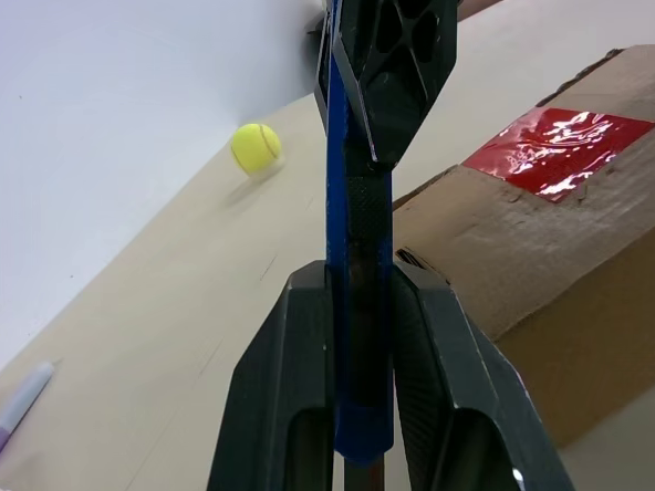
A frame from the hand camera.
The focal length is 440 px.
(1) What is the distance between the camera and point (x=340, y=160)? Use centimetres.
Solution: 9.0 cm
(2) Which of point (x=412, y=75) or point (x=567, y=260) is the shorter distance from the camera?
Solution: point (x=412, y=75)
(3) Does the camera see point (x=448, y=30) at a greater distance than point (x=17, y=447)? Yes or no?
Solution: no
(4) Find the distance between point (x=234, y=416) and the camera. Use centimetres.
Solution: 6.1 cm
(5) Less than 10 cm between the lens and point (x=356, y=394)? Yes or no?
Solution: yes
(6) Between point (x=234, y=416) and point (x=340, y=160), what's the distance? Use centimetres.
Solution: 5.3 cm
